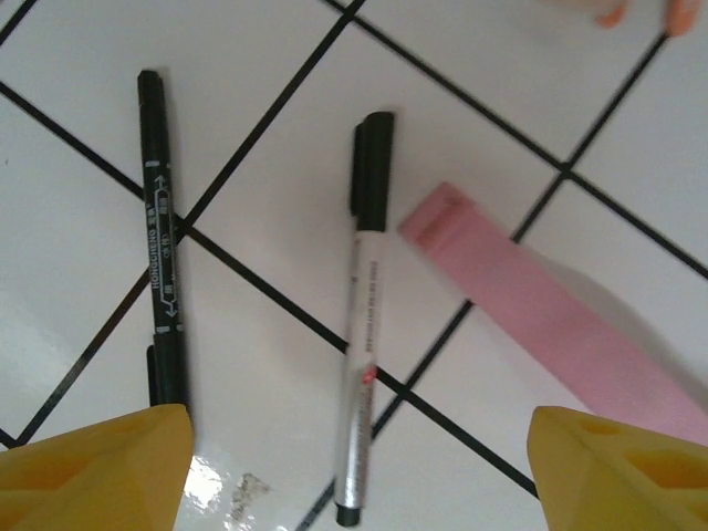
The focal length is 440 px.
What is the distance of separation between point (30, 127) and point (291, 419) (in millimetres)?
145

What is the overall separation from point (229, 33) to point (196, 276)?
91 millimetres

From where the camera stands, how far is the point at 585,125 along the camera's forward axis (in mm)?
160

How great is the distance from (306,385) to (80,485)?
9.9 cm

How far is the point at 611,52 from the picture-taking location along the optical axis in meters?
0.161

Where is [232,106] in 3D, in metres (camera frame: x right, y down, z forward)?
(-0.044, -0.060, 0.161)

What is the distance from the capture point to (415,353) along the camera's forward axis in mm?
157

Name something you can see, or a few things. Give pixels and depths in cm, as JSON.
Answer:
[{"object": "black pen", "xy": [162, 238], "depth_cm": 15.3}, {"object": "pink strap", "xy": [553, 326], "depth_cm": 15.2}, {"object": "black cap", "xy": [377, 172], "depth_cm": 15.3}]

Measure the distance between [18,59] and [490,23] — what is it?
0.177 m

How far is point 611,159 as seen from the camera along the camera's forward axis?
0.160m

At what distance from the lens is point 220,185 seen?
0.160 meters

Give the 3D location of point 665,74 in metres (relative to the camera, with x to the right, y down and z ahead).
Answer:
(0.116, -0.072, 0.161)

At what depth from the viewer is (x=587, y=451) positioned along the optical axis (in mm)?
72

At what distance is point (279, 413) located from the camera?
0.157 m

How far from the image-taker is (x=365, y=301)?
15.3cm
